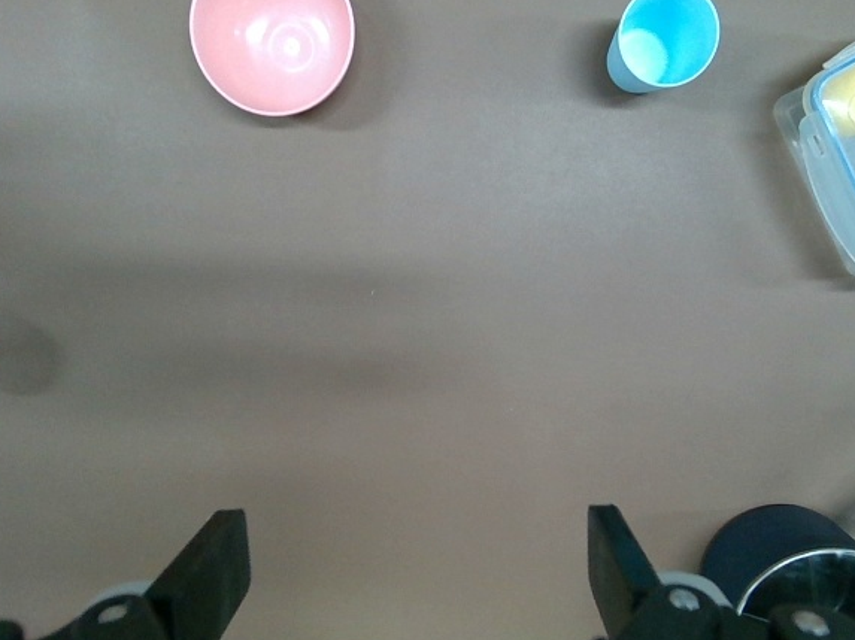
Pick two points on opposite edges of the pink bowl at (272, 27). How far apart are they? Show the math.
True size: about 13.2 cm
Edge pixels: (190, 29), (354, 29)
Apparent size = 354 - 190 = 164 px
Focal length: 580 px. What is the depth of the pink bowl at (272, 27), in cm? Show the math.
Depth = focal length * true size / apparent size = 580 * 13.2 / 164 = 46.7 cm
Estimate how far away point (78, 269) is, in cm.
55.0
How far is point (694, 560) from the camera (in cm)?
59.3
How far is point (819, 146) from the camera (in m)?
0.461
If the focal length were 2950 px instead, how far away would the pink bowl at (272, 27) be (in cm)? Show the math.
Depth = focal length * true size / apparent size = 2950 * 13.2 / 164 = 237.4 cm
